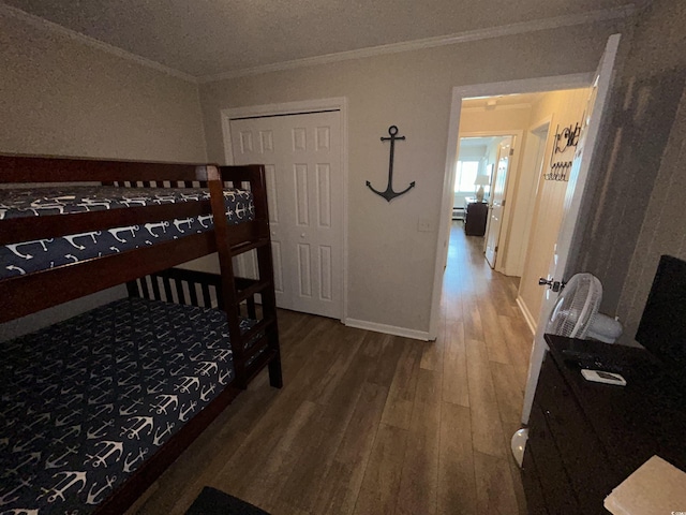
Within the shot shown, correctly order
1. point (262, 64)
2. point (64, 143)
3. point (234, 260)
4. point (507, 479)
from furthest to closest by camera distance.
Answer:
point (234, 260) > point (262, 64) > point (64, 143) > point (507, 479)

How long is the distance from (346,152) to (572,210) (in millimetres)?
1661

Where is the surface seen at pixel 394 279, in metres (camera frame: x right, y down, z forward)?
(0.49, 0.21, 2.48)

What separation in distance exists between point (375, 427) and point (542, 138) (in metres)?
4.06

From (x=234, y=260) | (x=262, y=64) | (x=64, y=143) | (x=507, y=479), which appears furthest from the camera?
(x=234, y=260)

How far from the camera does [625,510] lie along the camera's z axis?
57 cm

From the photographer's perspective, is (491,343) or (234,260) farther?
(234,260)

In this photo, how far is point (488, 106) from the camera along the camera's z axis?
3.56 m

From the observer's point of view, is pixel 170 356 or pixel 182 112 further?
pixel 182 112

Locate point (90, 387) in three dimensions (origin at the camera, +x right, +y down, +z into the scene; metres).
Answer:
(-1.17, 0.60, 1.23)

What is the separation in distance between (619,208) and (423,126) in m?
1.33

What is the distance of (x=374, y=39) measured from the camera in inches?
74.8

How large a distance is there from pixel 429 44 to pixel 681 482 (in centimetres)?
245

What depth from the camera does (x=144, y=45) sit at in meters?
2.01

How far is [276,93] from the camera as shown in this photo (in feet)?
8.00

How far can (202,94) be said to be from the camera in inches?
107

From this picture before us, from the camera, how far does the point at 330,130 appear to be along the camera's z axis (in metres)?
2.38

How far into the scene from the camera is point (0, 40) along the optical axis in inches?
61.2

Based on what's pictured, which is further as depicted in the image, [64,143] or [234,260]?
[234,260]

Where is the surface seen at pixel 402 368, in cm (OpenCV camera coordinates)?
(48, 89, 213)

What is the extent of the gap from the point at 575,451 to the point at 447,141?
1.93 m

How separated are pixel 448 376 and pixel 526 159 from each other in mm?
3266

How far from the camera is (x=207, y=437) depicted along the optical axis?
1.58m
